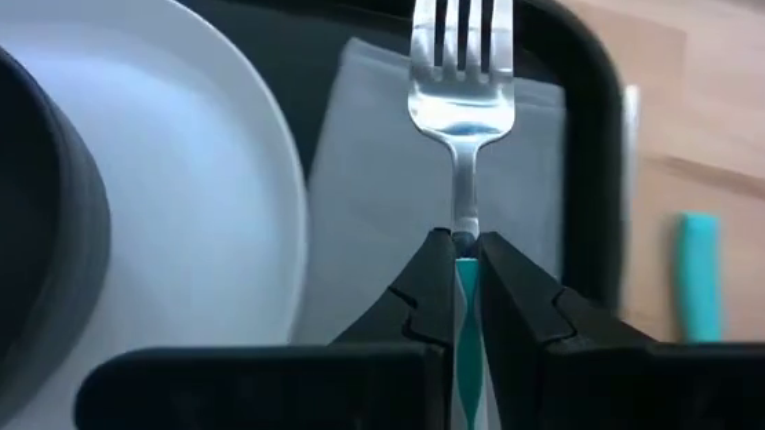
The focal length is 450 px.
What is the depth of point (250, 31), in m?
0.24
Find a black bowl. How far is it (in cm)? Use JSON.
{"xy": [50, 195], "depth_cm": 19.3}
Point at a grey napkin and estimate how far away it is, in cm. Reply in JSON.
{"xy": [381, 183], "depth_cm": 22.5}
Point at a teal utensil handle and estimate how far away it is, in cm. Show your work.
Location: (699, 291)
Edge pixels: (677, 278), (718, 277)
Apparent span = sqrt((718 - 677)^2 + (278 - 277)^2) = 41 px
Real span ≈ 1.9 cm
Distance = focal length * real span / apparent span = 450 * 1.9 / 41 = 20.9 cm
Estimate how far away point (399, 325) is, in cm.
6.3
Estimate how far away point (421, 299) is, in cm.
7.1
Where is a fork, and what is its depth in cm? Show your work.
Location: (459, 104)
Edge pixels: (408, 93), (513, 93)
Apparent span = 513 - 408 = 105 px
Real span ≈ 3.2 cm
Distance = focal length * real span / apparent span = 450 * 3.2 / 105 = 13.7 cm
